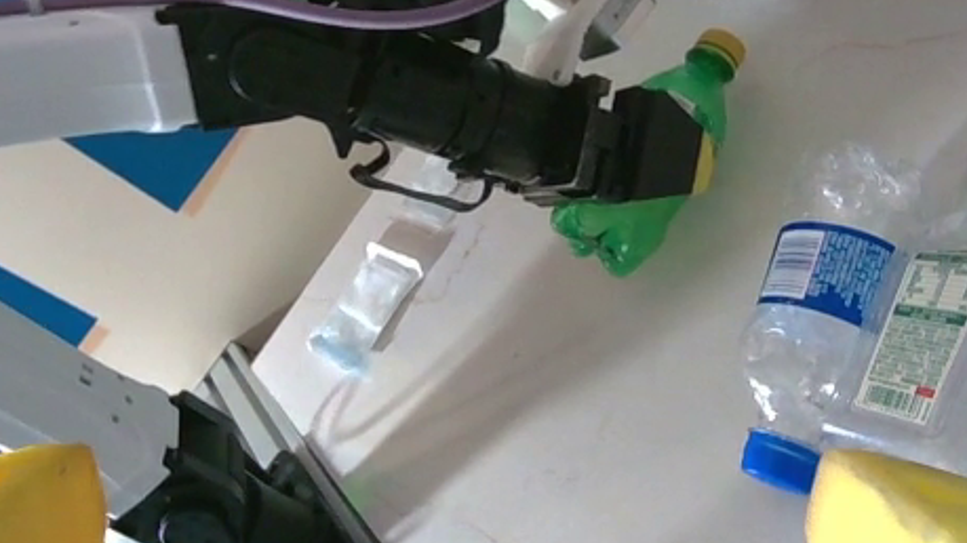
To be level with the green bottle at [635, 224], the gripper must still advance 34.8 cm.
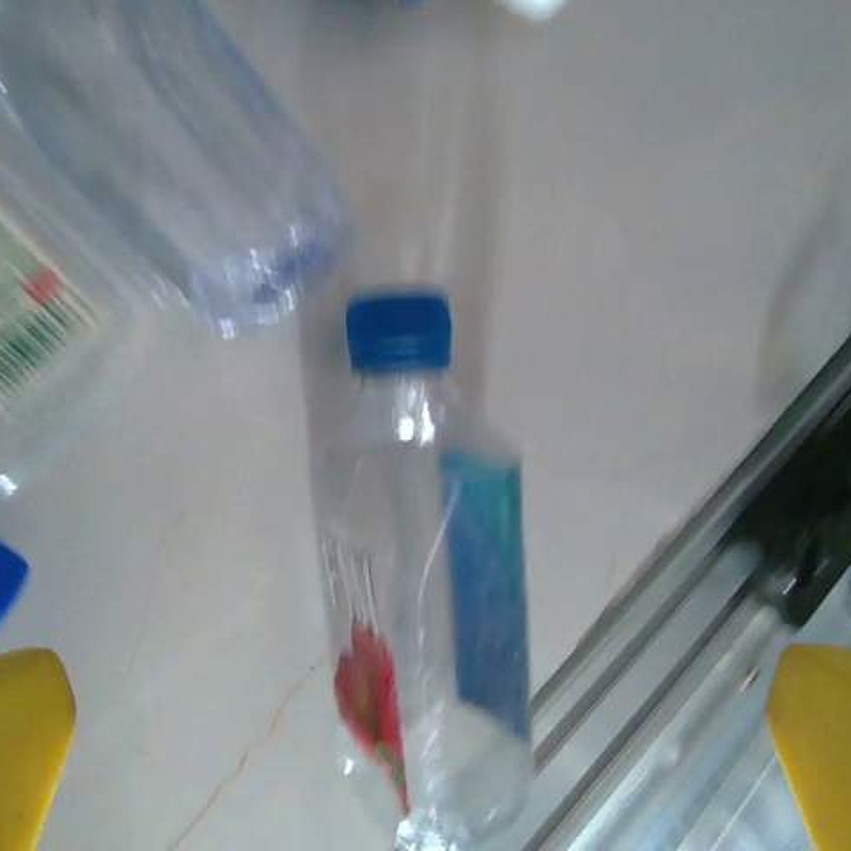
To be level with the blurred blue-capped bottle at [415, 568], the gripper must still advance 8.8 cm.
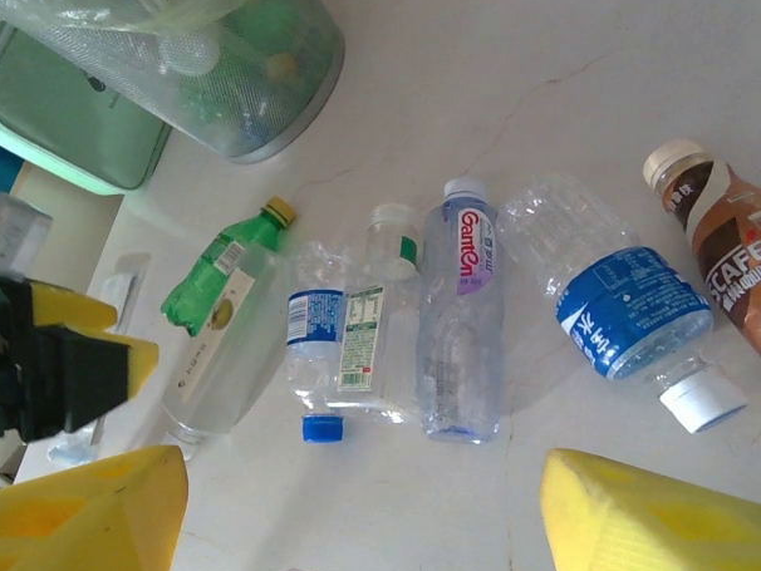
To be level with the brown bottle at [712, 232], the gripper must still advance 17.0 cm.
